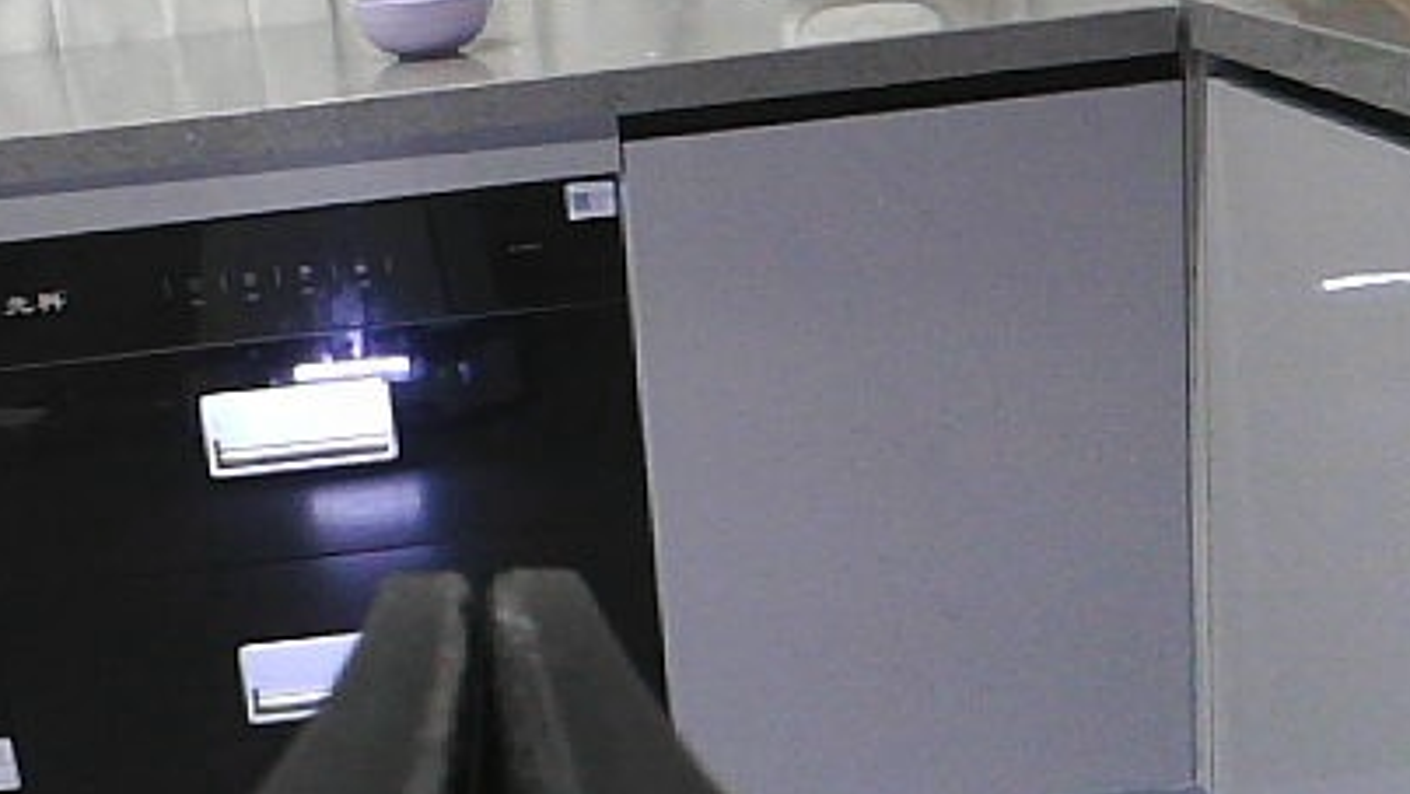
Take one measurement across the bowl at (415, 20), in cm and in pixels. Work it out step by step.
Actual size ≈ 11.5 cm
Endpoints: (362, 20), (484, 20)
Size in pixels = 484 - 362 = 122 px
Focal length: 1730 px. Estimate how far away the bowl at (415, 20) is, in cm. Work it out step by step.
Depth = focal length · actual size / size in pixels = 1730 · 11.5 / 122 = 163.1 cm
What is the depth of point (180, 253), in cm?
142.8
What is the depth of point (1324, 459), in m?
1.27
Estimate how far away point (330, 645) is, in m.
1.53
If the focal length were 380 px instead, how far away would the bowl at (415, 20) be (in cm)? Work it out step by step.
Depth = focal length · actual size / size in pixels = 380 · 11.5 / 122 = 35.8 cm
